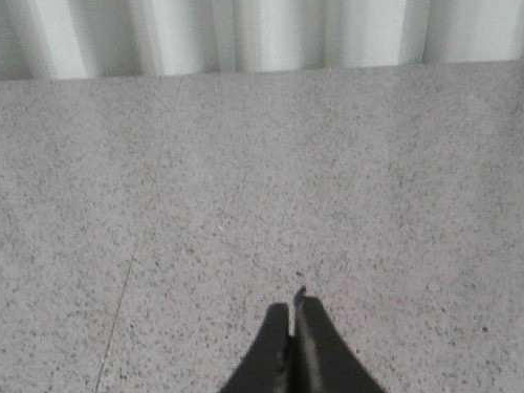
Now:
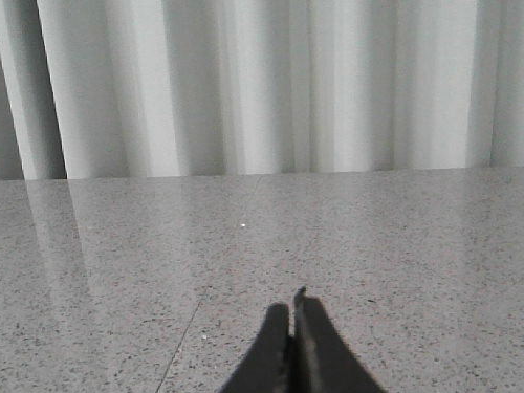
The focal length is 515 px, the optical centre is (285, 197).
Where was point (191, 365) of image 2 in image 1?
[122, 374]
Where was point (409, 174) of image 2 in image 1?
[340, 75]
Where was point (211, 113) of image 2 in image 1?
[116, 1]
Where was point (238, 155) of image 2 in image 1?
[153, 52]
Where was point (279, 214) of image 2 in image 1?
[203, 143]
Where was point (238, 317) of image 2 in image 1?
[166, 303]
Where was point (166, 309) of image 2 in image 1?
[89, 296]
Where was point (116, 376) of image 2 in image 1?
out of view
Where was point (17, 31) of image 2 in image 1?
out of view
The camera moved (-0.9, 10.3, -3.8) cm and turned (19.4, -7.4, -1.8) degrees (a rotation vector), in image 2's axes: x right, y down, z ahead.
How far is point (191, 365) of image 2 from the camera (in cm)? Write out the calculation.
Match in image 1: (122, 374)
Lens distortion: small
Corrected for the turn = (122, 374) rotated by (-19.4, 7.4, 1.8) degrees = (159, 587)
Shift in y = 587 - 365 = 222 px
Pixels from centre = 587 - 197 = 390 px
Depth = (focal length × move down - pixels from centre × move ahead) / shift = (515 × 10.3 - 390 × (-3.8)) / 222 = (5304.5 - (-1482)) / 222 = 6786.5 / 222 = 30.6 cm
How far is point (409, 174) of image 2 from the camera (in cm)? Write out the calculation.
Match in image 1: (340, 75)
Lens distortion: small
Corrected for the turn = (340, 75) rotated by (-19.4, 7.4, 1.8) degrees = (408, 254)
Shift in y = 254 - 174 = 80 px
Pixels from centre = 254 - 197 = 57 px
Depth = (focal length × move down - pixels from centre × move ahead) / shift = (515 × 10.3 - 57 × (-3.8)) / 80 = (5304.5 - (-216.6)) / 80 = 5521.1 / 80 = 69.0 cm
